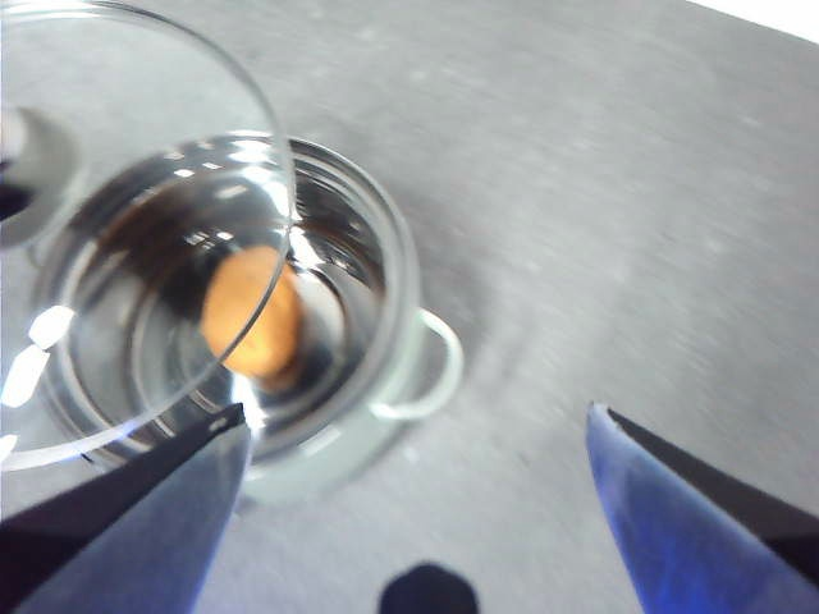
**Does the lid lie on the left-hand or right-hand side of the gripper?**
left

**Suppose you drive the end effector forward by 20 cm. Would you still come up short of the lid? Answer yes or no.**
yes

